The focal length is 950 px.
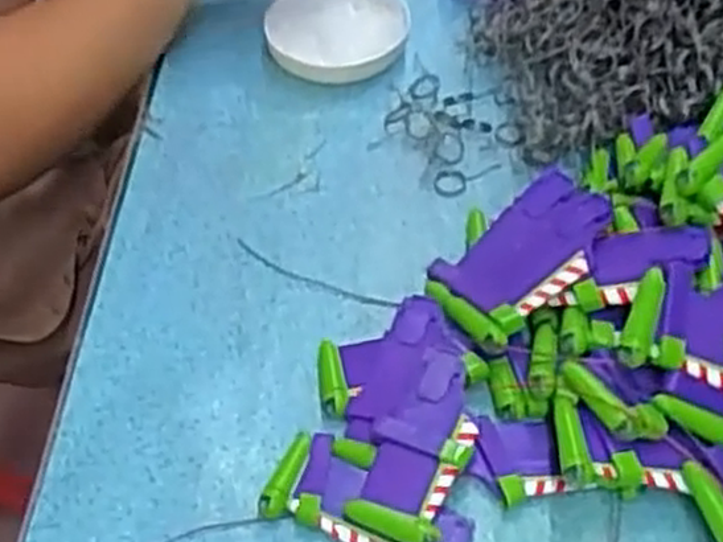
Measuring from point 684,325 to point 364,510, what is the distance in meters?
0.16

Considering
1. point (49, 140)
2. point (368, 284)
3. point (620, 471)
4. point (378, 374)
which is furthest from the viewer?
point (49, 140)

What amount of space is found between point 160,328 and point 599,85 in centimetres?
27.9

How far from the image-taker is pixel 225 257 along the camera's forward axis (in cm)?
52.5

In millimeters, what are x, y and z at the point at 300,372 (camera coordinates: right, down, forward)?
(-31, 51, 473)

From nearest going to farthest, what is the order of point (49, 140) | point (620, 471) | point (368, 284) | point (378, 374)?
point (620, 471), point (378, 374), point (368, 284), point (49, 140)

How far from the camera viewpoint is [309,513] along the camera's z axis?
41.7 centimetres

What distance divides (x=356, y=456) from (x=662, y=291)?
0.15 metres

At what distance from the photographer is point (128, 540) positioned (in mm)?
413

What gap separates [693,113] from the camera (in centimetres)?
52.5

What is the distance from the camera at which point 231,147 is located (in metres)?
0.58

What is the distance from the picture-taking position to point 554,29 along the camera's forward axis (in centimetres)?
57.9

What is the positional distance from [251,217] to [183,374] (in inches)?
4.49

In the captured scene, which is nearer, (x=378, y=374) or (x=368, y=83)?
(x=378, y=374)

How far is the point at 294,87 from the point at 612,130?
0.20 metres

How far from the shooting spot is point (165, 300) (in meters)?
0.51

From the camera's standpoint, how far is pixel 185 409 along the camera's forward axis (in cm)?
45.2

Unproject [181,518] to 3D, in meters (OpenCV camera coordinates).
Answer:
(-0.082, 0.113, 0.418)

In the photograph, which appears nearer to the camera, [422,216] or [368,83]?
[422,216]

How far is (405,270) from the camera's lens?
0.51 metres

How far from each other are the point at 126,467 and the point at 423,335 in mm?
156

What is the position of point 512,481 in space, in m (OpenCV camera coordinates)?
(0.066, 0.095, 0.427)
